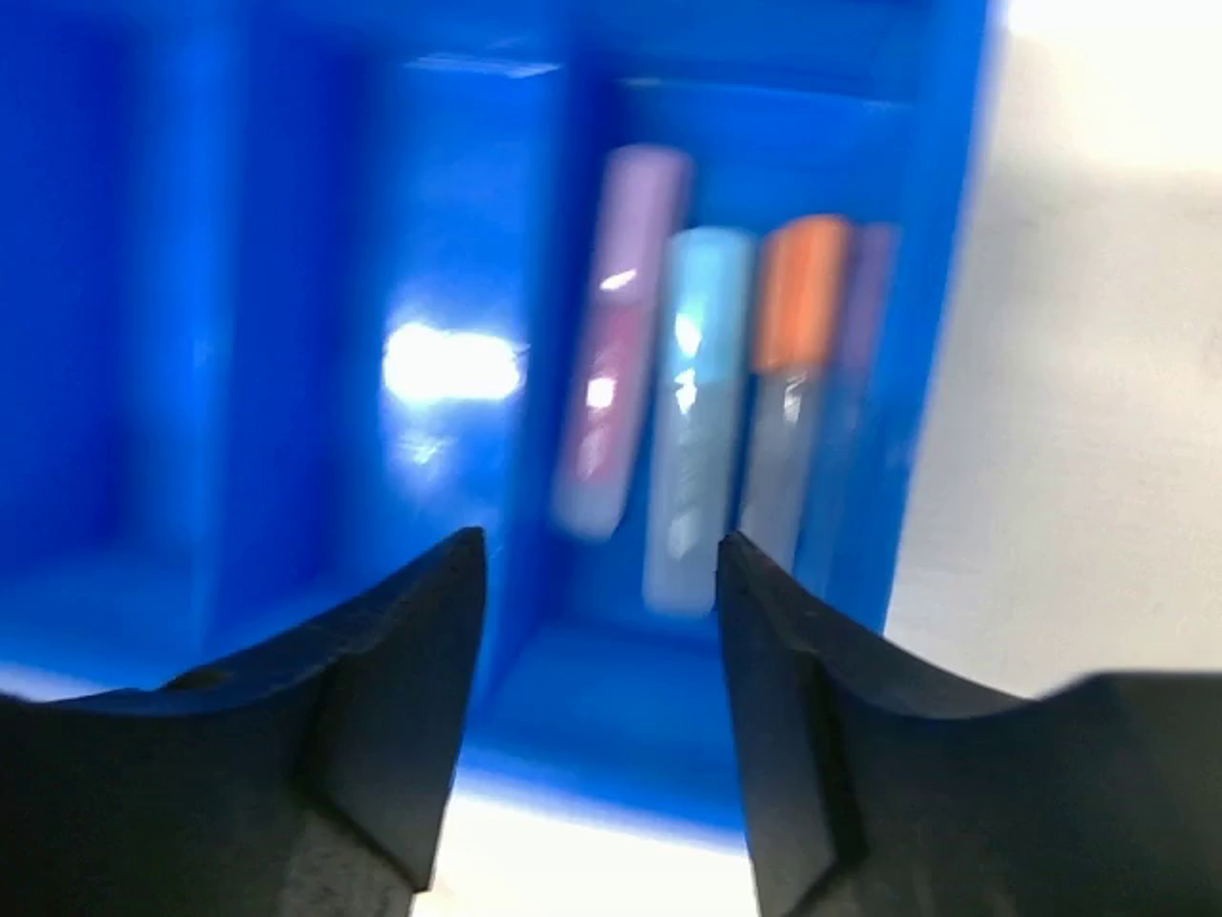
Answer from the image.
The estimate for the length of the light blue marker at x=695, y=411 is 118 millimetres.
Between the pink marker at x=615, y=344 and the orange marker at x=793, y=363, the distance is 51 millimetres.
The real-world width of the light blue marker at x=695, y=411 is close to 25 millimetres.
